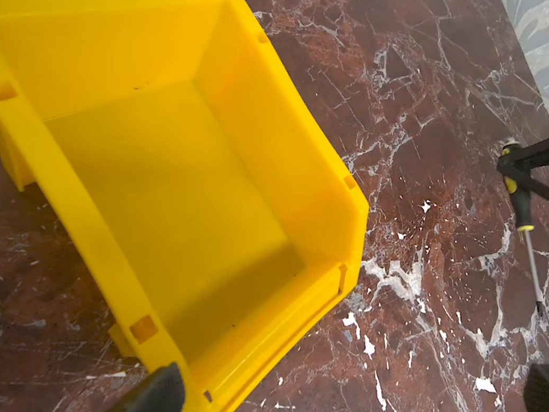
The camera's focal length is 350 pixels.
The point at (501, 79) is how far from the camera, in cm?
Somewhere near 48.4cm.
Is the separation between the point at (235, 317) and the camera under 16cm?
Nope
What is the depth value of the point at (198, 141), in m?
0.249m from the camera.
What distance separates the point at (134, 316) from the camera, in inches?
The camera is 5.4in from the point at (134, 316).
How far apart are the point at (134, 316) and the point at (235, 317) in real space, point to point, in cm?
approx 9.8cm
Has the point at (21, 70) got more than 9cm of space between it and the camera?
Yep
